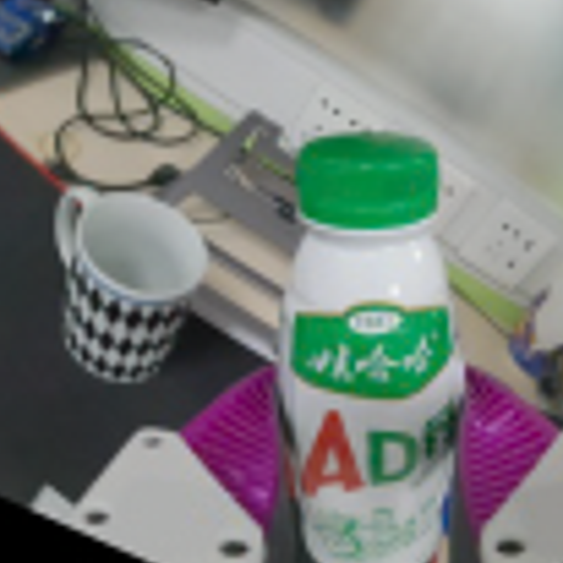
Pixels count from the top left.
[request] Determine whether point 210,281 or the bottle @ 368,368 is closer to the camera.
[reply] bottle @ 368,368
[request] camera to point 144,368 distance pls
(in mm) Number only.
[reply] 303
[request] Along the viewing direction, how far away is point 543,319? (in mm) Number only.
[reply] 453
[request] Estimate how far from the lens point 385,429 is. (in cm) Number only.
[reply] 11
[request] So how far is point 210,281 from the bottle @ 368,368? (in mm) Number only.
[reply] 318
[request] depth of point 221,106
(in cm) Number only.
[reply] 55
